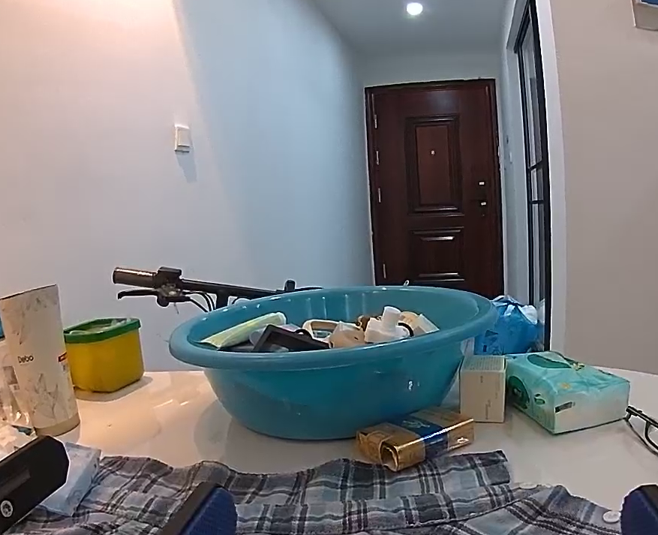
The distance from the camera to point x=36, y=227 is 93.2 centimeters.
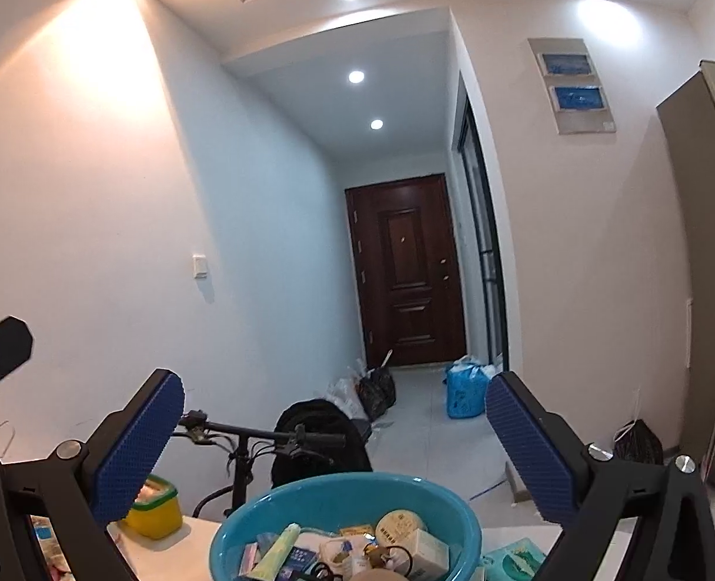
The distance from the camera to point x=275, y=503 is 49.1 centimeters.
